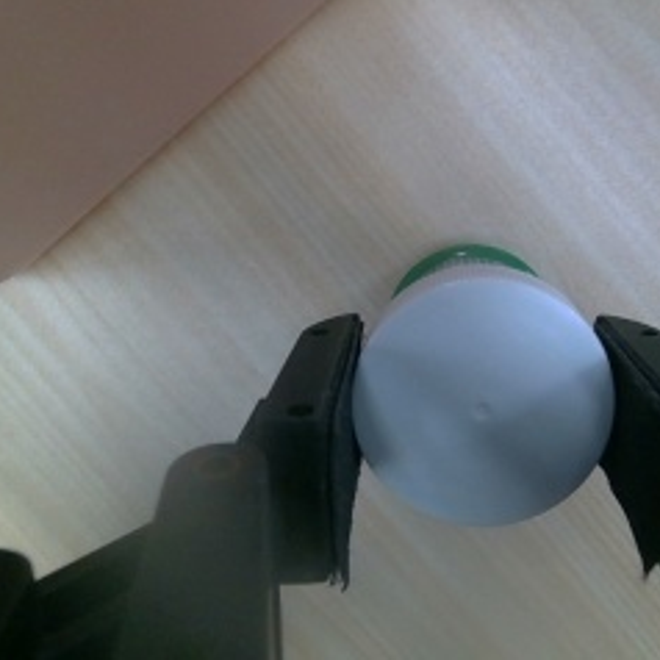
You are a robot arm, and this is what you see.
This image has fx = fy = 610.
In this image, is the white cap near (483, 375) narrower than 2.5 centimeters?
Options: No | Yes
No

